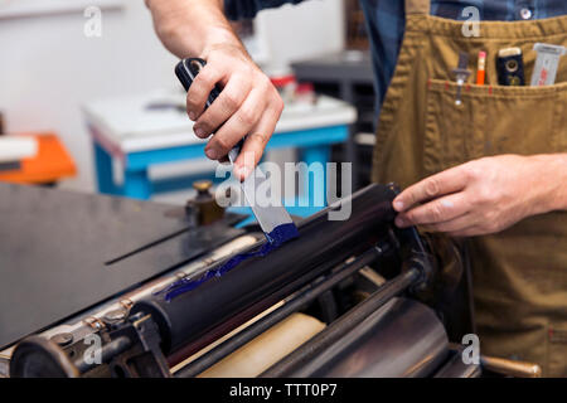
the black roller located at 270,273 depth from viewpoint: 1.10 metres
Distance (the black roller located at 270,273, the workbench located at 177,140): 1.68 metres
the workbench located at 177,140 camera distance: 2.74 metres
